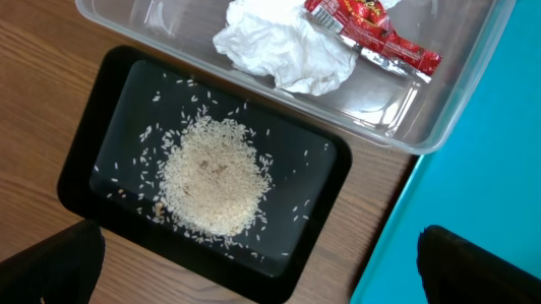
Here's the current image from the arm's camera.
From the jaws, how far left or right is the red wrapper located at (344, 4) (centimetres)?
right: 7.7

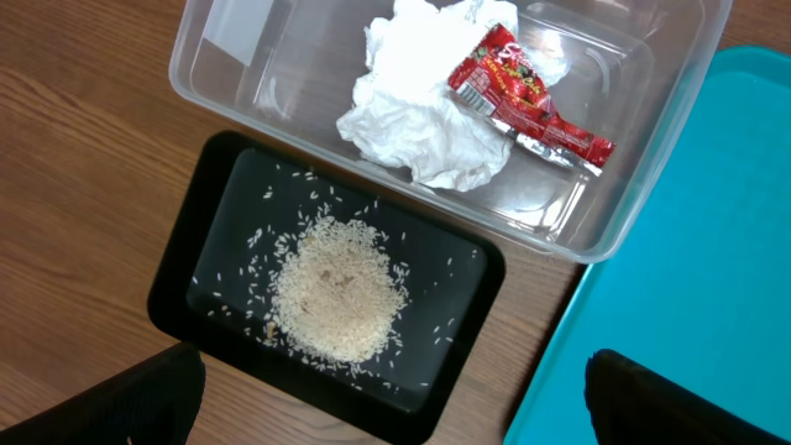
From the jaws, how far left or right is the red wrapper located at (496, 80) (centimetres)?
right: 7.7

